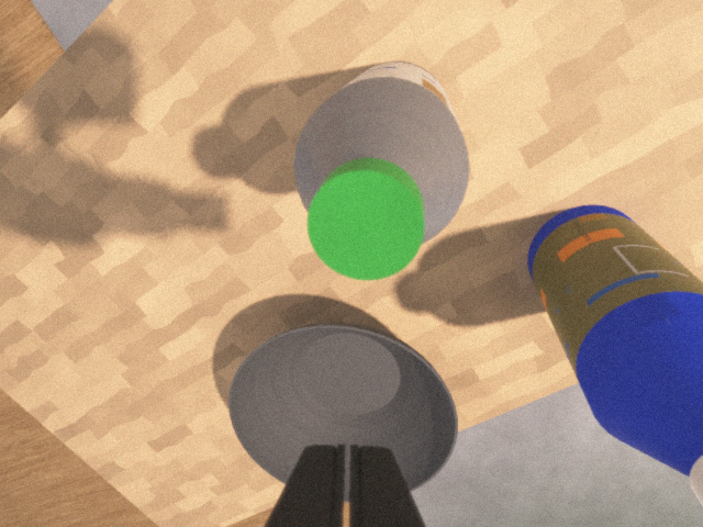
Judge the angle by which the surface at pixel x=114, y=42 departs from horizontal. About 0 deg.
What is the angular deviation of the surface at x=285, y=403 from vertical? About 43 deg.
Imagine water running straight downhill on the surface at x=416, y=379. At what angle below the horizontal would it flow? About 47 deg.
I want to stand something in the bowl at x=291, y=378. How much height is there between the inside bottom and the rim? About 4.8 cm.
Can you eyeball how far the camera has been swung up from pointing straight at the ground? About 27 deg.
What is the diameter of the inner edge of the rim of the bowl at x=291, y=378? About 14.6 cm.
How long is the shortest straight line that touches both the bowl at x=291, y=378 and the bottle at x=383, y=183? About 8.0 cm.
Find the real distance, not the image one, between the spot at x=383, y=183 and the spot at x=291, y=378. About 26.6 cm.
